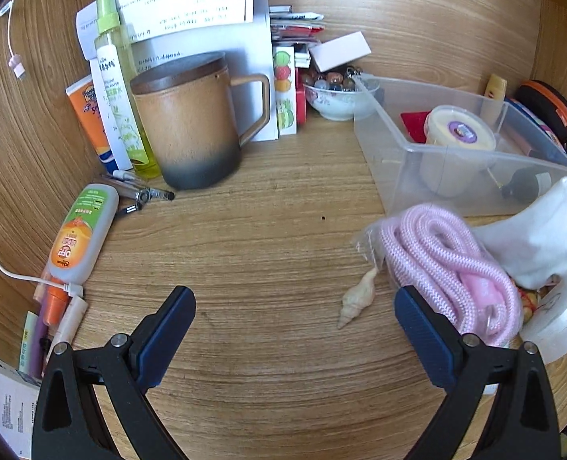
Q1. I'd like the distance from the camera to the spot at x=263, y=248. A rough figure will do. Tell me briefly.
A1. I'd estimate 18 cm.

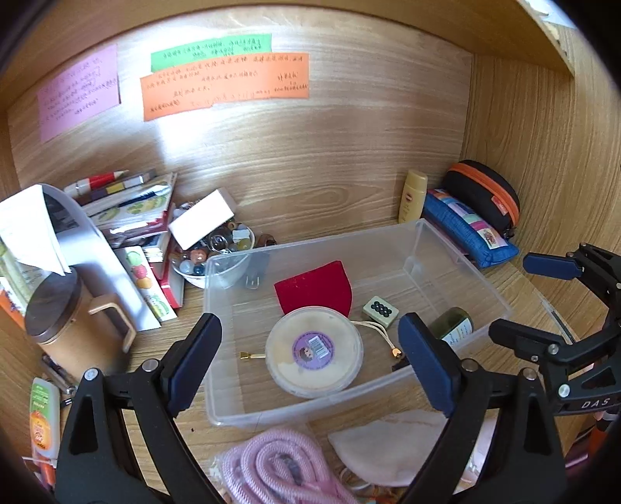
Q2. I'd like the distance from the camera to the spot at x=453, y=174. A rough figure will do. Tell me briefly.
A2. I'd estimate 35 cm.

